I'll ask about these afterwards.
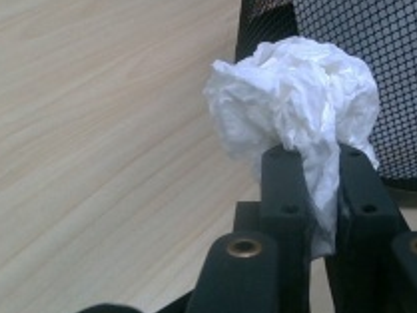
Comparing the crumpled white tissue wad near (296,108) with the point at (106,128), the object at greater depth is the point at (106,128).
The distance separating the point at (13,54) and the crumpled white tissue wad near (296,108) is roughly 22.4 cm.
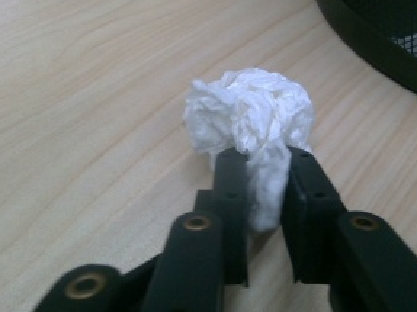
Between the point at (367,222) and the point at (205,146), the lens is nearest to the point at (367,222).
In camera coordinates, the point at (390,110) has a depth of 14.1 cm.
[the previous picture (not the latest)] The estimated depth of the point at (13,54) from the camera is 27.2 cm.
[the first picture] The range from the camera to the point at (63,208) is 20.7 cm.
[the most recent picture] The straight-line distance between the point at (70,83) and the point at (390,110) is 14.3 cm.
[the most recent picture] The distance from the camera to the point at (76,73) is 13.9 cm.
